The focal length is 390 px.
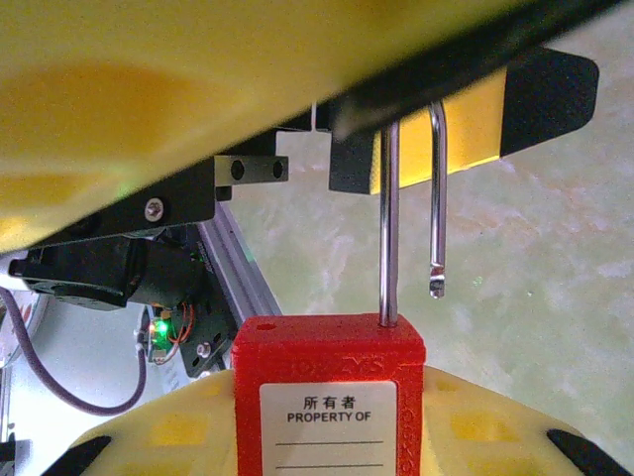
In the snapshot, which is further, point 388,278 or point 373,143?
point 373,143

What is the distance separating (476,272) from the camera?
8.94 inches

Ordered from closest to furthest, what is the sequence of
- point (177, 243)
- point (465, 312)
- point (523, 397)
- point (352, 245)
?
1. point (523, 397)
2. point (465, 312)
3. point (352, 245)
4. point (177, 243)

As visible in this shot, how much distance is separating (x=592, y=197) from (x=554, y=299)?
0.057 m

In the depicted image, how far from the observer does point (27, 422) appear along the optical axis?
605 millimetres

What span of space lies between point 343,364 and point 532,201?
190 millimetres

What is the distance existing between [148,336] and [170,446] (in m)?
0.408

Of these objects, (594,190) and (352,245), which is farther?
(352,245)

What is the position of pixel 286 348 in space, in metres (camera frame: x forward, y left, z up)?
(0.074, 0.006, -0.021)

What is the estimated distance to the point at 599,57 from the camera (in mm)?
216

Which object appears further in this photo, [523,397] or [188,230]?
[188,230]

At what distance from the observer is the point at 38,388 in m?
0.614

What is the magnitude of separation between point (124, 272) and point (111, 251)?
0.072 ft

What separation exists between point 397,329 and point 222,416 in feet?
0.126

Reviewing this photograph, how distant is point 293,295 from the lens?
31.6 cm

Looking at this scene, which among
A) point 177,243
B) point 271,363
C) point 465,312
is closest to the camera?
point 271,363

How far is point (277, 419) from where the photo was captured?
2.93 inches

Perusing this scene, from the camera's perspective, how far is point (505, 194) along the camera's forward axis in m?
0.228

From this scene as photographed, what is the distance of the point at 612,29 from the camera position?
21.5cm

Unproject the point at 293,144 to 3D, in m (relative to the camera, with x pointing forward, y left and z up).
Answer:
(0.368, 0.025, 0.090)

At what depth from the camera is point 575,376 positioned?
0.604ft

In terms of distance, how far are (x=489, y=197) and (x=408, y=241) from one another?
5.8 centimetres

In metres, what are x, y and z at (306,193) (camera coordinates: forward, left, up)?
(0.338, 0.011, 0.039)
